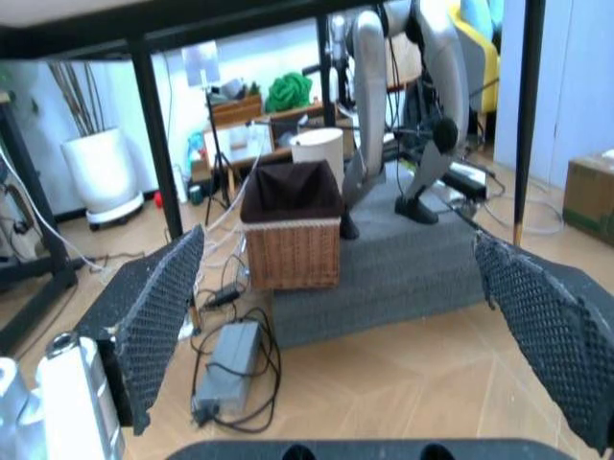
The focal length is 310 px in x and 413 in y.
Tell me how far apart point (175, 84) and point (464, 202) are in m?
2.119

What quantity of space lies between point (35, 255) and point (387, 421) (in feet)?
7.191

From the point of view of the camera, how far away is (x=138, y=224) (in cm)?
216.5

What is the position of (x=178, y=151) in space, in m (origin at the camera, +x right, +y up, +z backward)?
(-1.017, 0.478, -2.507)

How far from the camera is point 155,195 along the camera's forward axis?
236.9 cm

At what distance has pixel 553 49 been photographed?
4.892 ft

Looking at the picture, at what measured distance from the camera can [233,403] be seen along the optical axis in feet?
2.794

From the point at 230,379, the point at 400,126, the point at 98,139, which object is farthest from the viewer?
the point at 400,126

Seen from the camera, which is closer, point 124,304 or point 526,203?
point 124,304

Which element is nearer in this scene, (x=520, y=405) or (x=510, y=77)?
(x=520, y=405)

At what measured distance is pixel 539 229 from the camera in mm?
1284

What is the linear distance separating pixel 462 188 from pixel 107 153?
217.9 cm

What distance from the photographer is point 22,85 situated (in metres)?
2.252

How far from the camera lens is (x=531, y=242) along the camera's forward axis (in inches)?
48.19

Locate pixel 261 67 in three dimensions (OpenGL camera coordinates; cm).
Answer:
(-33.3, 95.4, -241.3)

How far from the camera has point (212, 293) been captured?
4.399ft

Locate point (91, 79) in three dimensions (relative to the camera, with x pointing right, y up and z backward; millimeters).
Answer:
(-1569, 837, -2262)

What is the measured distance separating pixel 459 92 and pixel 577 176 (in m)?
0.642

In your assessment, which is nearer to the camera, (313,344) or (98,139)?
(313,344)

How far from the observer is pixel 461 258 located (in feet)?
3.345

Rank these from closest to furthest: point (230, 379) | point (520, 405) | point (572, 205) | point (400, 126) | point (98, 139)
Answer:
point (520, 405) < point (230, 379) < point (572, 205) < point (98, 139) < point (400, 126)

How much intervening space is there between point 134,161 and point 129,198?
0.342 m

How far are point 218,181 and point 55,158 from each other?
1300 mm
